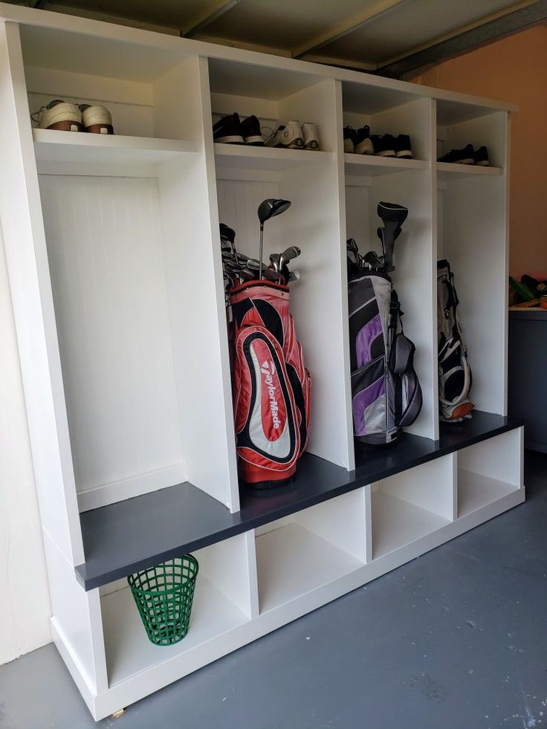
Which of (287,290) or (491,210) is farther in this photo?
(491,210)

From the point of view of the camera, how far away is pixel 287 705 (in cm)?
157

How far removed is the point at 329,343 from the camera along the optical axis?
212cm

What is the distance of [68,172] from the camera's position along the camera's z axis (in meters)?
1.81

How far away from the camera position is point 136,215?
6.47ft

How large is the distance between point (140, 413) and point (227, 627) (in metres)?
0.77

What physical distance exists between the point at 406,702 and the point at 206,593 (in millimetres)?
746

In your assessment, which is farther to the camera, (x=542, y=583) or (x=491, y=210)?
(x=491, y=210)

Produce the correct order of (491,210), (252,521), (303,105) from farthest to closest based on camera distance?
(491,210)
(303,105)
(252,521)

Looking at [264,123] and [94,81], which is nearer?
[94,81]

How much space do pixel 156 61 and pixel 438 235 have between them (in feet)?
5.57

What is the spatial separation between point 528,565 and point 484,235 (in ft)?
4.83

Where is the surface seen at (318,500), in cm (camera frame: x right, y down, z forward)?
(15, 46, 195)

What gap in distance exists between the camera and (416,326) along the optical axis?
247 centimetres

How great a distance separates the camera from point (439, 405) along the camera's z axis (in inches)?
105

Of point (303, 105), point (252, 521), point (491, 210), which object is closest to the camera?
point (252, 521)

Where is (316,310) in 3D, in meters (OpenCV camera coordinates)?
(0.16, -0.20, 2.17)

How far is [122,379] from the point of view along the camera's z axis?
2000 mm

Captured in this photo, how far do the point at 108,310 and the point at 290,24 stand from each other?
122cm

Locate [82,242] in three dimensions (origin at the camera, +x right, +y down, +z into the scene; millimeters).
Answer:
(-622, -398, 1878)

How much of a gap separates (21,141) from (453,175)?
1912 mm

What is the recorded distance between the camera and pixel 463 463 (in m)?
2.96

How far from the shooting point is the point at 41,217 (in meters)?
1.46
